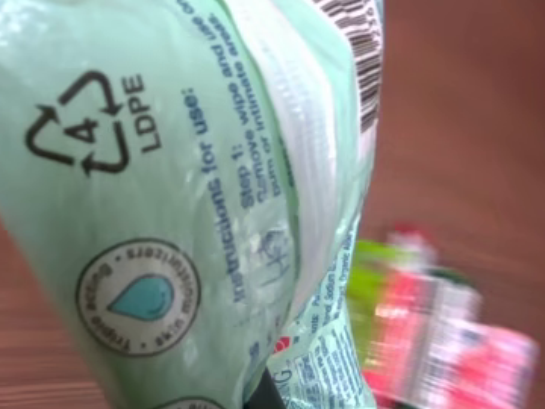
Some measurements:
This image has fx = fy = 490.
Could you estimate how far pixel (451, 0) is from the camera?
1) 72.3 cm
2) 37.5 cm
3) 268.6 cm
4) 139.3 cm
2
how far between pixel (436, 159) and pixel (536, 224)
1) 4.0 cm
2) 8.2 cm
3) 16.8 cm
3
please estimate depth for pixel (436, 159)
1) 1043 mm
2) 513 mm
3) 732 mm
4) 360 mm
4
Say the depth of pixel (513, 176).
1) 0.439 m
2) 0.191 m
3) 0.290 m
1
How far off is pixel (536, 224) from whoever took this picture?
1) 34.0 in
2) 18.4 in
2
